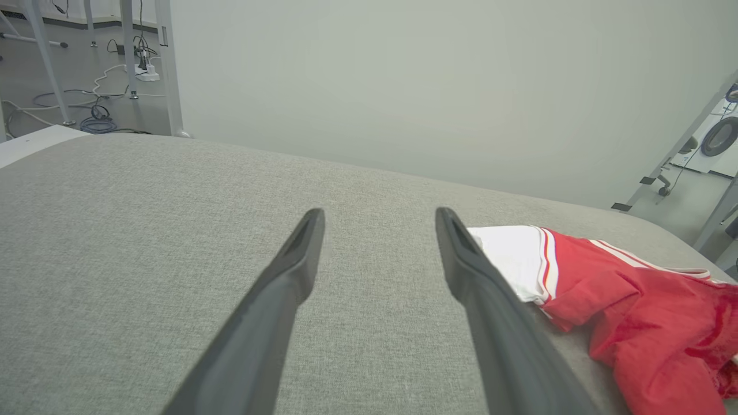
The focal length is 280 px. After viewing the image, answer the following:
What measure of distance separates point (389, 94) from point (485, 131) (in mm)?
236

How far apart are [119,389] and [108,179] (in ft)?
0.747

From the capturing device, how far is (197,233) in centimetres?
24.5

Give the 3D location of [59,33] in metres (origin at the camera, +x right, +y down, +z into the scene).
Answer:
(-2.329, -1.251, 1.974)

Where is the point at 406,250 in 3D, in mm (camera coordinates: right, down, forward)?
(39, 53, 283)

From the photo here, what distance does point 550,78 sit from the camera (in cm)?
57.2

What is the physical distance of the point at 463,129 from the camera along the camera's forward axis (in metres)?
0.635

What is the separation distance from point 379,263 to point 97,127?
1.315 metres

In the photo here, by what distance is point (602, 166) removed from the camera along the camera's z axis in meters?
0.695

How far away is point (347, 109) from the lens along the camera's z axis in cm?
60.9

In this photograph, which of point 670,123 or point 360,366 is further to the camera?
point 670,123

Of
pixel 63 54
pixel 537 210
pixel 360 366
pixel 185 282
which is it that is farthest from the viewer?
pixel 63 54

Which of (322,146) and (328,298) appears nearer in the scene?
(328,298)

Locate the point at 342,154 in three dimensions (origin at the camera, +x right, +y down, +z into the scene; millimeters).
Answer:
(-59, -104, 666)

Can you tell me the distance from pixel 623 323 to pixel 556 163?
571mm

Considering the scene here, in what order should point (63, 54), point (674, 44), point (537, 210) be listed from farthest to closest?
point (63, 54)
point (674, 44)
point (537, 210)

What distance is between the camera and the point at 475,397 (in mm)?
185

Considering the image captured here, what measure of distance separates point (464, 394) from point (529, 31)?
61.5 cm

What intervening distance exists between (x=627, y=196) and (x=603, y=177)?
4.66 inches

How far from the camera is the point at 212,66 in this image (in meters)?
0.559

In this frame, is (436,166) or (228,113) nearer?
(228,113)

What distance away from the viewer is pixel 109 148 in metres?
0.339

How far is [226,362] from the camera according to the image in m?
0.055
